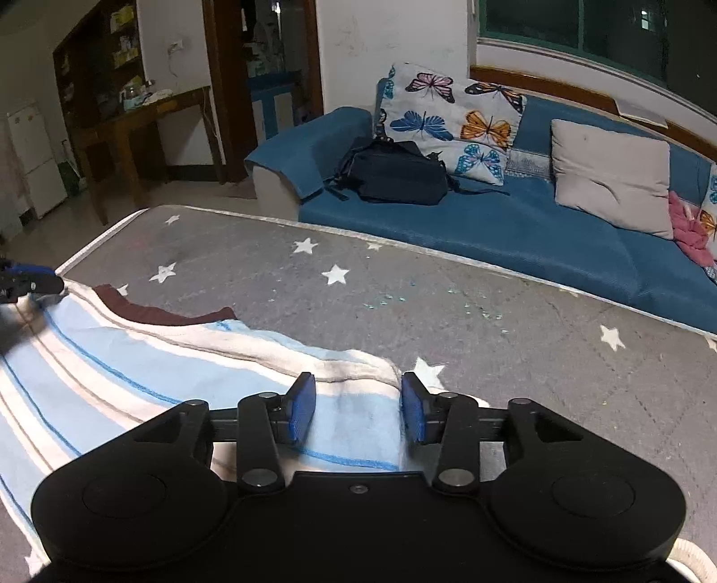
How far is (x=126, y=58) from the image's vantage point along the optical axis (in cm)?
195.0

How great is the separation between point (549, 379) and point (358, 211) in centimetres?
92.9

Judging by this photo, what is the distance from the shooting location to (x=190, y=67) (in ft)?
5.855

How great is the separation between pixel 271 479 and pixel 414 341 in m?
0.161

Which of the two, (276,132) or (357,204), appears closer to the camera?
(357,204)

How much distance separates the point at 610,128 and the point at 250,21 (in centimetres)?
302.0

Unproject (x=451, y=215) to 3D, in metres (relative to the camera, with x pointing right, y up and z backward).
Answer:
(0.293, 0.264, -1.014)

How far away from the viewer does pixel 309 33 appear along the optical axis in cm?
142.9

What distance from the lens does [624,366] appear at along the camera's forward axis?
0.175 metres

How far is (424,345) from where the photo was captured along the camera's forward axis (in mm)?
205

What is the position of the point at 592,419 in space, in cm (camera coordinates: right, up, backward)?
(13.7, -7.1, -15.2)

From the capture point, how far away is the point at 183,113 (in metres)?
2.072

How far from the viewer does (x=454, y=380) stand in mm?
184

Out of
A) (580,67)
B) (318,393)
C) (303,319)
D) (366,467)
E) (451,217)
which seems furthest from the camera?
(580,67)

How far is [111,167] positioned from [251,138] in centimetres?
225.2

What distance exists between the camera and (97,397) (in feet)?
0.512

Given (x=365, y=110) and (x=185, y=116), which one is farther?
(x=185, y=116)

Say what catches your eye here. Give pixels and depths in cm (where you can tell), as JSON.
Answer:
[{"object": "dark bag", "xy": [395, 173], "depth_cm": 108.8}, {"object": "blue sofa", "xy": [493, 224], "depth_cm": 96.5}, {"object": "garment", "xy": [135, 359], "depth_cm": 18.0}, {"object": "wooden side table", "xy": [124, 143], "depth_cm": 142.3}, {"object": "pink cloth", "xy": [690, 238]}, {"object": "beige cushion", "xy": [610, 175], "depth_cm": 102.3}]
